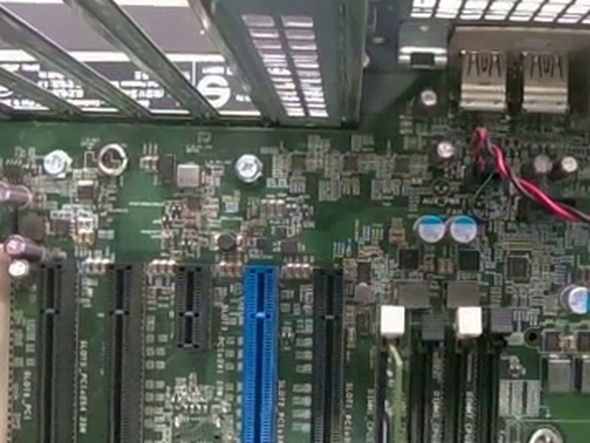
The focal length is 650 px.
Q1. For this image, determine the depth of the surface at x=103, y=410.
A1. 8.0 in

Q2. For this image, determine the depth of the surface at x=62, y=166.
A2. 8.2 in

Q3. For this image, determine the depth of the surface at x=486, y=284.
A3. 7.7 in

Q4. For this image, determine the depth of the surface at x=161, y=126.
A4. 8.2 in

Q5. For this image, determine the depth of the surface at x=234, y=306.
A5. 8.0 in

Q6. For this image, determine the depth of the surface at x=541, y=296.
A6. 7.7 in

